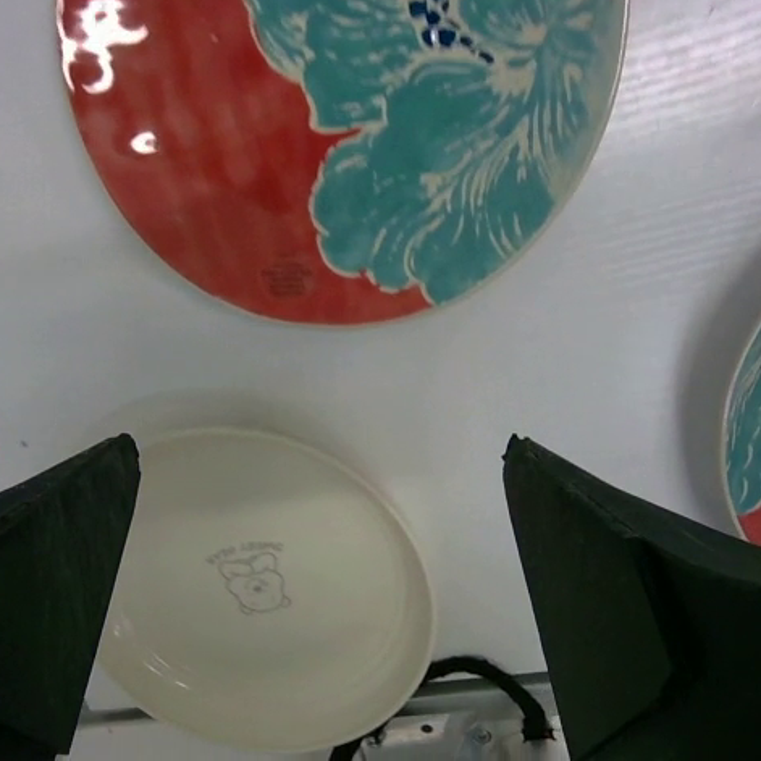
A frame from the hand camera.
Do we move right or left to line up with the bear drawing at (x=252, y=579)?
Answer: left
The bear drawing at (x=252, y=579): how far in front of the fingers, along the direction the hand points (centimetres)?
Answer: 5.4
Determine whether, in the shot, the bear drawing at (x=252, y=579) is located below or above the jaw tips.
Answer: below
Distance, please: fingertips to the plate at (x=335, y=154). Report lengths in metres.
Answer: 0.160
